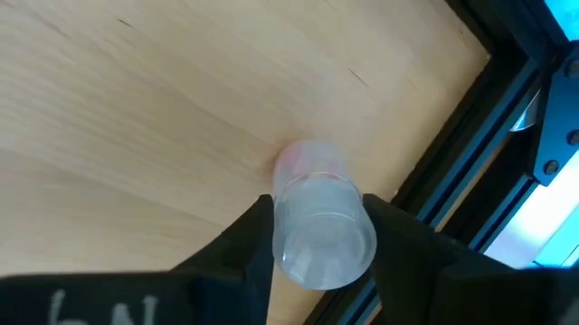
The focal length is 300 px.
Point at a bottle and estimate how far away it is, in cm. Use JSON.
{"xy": [324, 233], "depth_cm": 8.3}
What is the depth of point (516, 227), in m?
0.225
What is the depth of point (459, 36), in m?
0.148
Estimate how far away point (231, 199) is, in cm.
13.9
